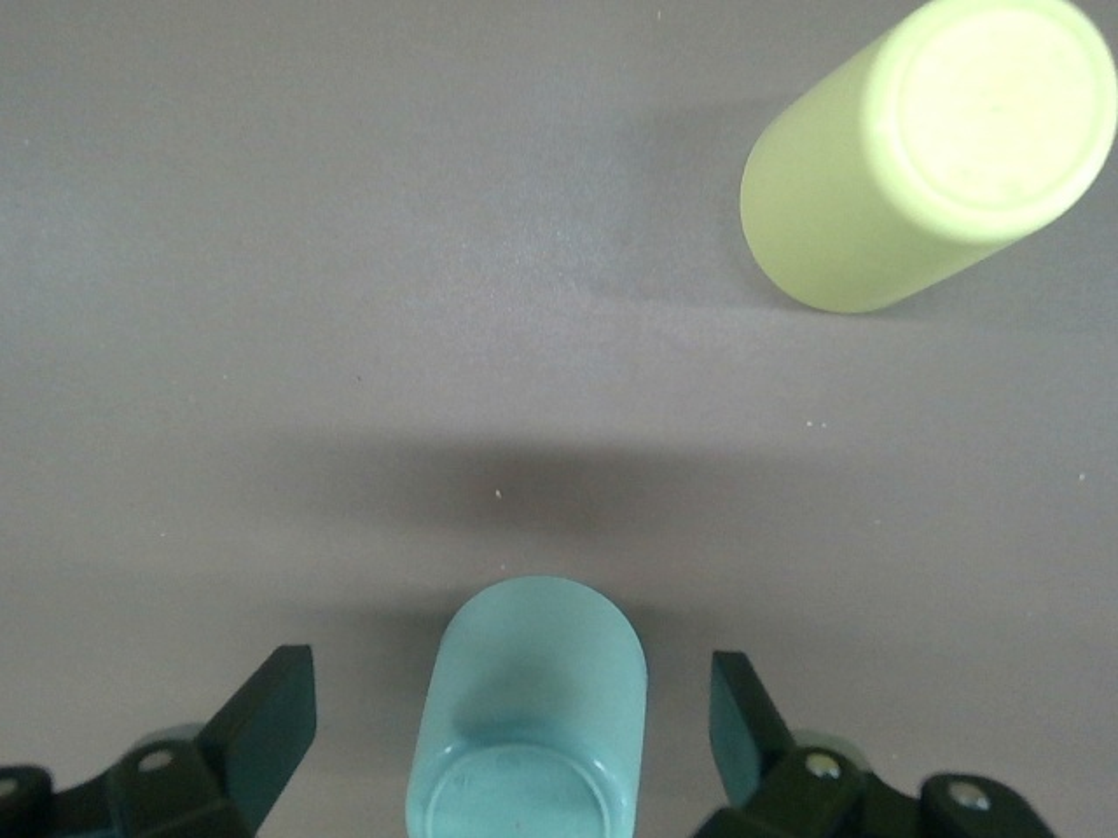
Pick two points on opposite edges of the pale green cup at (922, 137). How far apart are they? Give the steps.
True span ≈ 5.7 cm
Edge pixels: (862, 48), (997, 250)
Span in pixels = √((997 - 862)² + (250 - 48)²) = 243 px
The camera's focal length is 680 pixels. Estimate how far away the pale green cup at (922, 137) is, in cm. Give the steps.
Distance = focal length × true span / span in pixels = 680 × 5.7 / 243 = 16.0 cm
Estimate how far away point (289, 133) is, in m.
0.23
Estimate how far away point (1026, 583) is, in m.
0.24
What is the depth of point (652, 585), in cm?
23.9
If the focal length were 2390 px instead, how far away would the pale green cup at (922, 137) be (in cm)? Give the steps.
Distance = focal length × true span / span in pixels = 2390 × 5.7 / 243 = 56.1 cm
